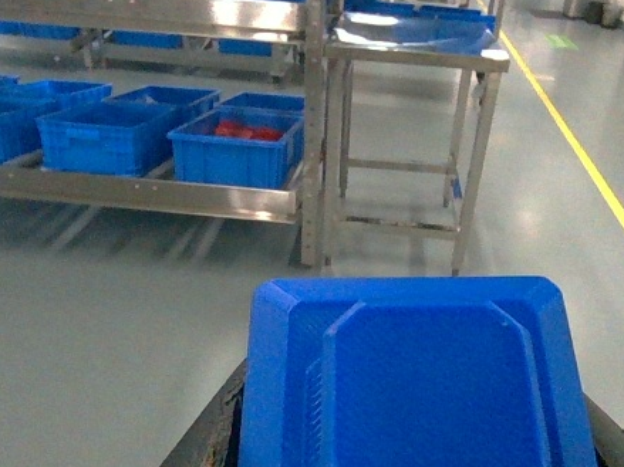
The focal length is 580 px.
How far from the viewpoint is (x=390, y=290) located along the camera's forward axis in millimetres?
72

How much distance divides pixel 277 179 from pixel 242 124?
493 mm

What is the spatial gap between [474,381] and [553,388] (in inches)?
0.45

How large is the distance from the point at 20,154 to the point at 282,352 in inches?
85.37

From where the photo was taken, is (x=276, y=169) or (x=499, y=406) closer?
(x=499, y=406)

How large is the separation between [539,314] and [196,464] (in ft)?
0.150

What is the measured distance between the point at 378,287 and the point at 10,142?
2.137 m

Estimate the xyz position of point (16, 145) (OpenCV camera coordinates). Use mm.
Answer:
(-969, -289, 1971)

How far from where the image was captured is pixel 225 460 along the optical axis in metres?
0.068

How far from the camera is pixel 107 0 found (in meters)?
1.565

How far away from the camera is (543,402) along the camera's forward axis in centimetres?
6.8

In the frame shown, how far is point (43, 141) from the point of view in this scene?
1.883m

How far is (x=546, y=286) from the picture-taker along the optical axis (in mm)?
75

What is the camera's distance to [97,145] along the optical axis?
186.8cm

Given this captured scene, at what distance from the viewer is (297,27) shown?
5.063 feet

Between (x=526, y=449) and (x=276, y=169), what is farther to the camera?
(x=276, y=169)

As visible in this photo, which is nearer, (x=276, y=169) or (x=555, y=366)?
(x=555, y=366)

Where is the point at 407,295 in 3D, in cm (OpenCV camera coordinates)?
(1.2, 0.8, 7.1)

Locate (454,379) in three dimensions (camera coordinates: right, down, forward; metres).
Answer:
(0.017, 0.017, 0.066)

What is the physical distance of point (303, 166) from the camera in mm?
1992
